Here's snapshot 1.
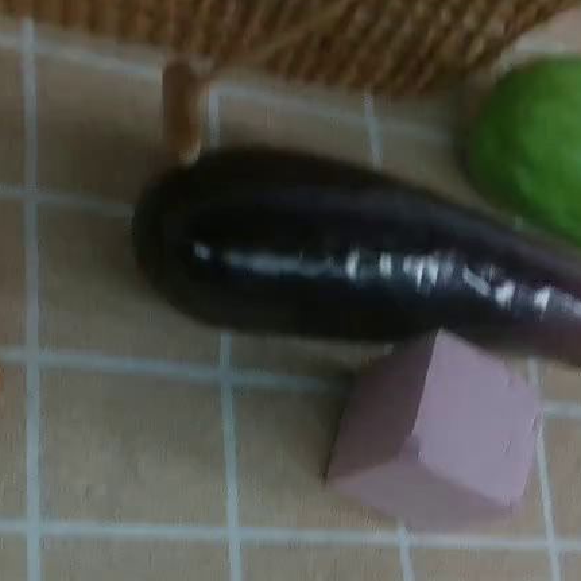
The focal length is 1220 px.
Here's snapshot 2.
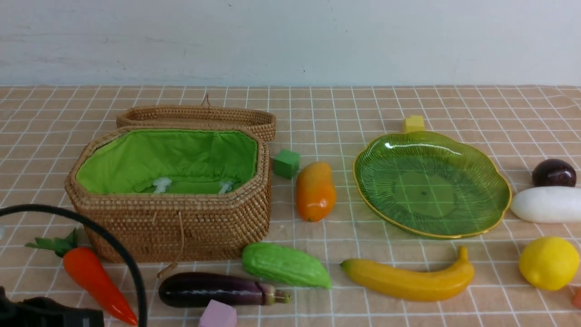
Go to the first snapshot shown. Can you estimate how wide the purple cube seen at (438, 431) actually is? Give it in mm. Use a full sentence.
The purple cube seen at (438, 431) has a width of 49 mm.
